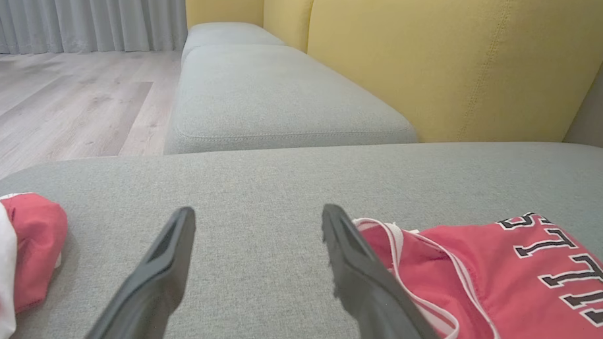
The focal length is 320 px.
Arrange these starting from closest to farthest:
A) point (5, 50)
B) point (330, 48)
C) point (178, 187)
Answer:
point (178, 187), point (330, 48), point (5, 50)

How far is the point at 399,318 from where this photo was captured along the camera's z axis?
0.067 metres

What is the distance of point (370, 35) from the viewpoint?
1.055 metres

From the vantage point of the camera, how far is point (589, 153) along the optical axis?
2.003 feet

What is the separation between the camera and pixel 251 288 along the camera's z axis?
250 millimetres

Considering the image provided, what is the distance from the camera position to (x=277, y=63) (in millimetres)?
1119

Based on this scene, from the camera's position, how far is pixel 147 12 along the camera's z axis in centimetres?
325.4

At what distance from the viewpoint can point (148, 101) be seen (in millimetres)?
1857

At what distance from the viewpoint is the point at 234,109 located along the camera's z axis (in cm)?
70.6

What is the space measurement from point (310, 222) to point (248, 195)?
0.268 ft

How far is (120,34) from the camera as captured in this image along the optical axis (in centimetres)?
325.7

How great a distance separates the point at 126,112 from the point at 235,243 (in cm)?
168.2

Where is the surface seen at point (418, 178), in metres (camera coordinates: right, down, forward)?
(0.146, 0.012, 0.431)

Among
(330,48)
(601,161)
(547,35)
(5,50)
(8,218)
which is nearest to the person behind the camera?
(8,218)

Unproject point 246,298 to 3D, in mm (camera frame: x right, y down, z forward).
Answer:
(-42, 101, 242)

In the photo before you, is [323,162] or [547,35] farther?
[547,35]

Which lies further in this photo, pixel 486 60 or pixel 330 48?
pixel 330 48

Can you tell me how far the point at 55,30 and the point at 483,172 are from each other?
4.081 metres

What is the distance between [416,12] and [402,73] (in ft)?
0.472

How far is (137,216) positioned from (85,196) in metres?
0.089

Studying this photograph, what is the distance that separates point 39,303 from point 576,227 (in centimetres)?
51.6

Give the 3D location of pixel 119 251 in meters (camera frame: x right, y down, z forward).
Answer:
(-0.165, 0.074, 0.269)

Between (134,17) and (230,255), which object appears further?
(134,17)
